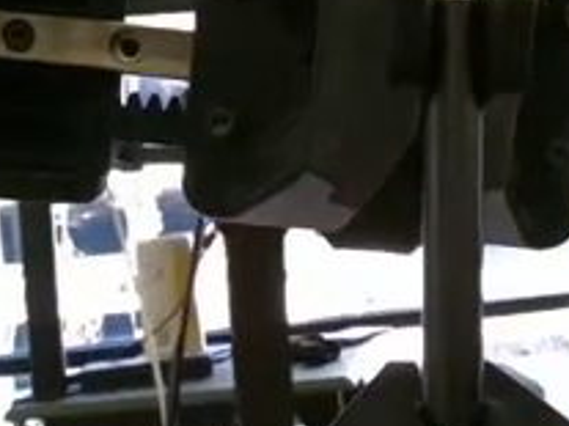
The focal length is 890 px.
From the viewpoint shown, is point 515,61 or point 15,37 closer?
point 515,61

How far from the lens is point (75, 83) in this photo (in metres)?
0.18

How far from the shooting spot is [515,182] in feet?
0.52

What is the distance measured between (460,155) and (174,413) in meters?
1.06

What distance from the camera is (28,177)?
0.18 meters

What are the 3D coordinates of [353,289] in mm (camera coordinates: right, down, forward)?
(260, 287, 3292)

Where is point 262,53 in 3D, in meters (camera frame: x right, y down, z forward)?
(-0.004, -0.028, 0.158)

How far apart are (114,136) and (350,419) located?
111 mm

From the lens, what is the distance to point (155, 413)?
114.2cm

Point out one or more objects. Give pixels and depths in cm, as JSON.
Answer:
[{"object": "thin dark brush", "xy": [454, 265], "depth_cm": 9.1}]

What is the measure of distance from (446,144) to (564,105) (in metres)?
0.07

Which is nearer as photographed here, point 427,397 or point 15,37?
point 427,397

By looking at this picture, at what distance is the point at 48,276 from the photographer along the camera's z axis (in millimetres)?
1245

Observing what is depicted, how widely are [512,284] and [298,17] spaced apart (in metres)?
3.46

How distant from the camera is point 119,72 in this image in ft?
0.57

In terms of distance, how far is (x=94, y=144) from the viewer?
0.18 meters

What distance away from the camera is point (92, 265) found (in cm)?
286.4
